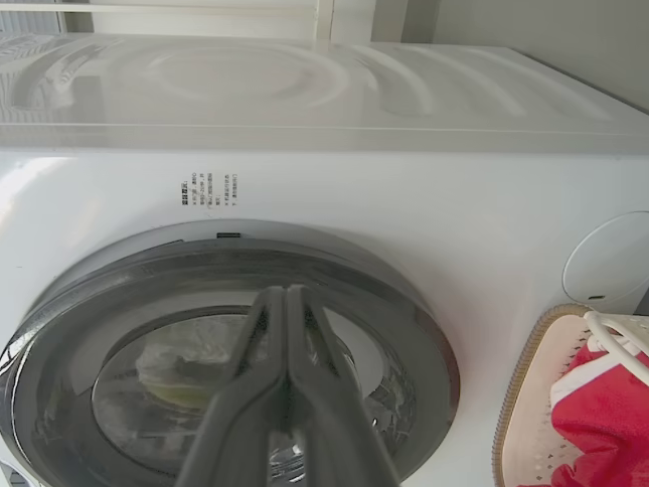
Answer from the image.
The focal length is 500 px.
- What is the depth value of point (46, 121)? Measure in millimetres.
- ~388 mm.
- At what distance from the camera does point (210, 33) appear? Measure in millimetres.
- ~1013 mm.
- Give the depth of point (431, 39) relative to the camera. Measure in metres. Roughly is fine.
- ~0.96 m.
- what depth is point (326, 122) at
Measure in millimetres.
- ~426 mm.
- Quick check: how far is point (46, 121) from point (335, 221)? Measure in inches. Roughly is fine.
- ~10 in.
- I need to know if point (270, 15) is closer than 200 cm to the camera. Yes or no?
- Yes.
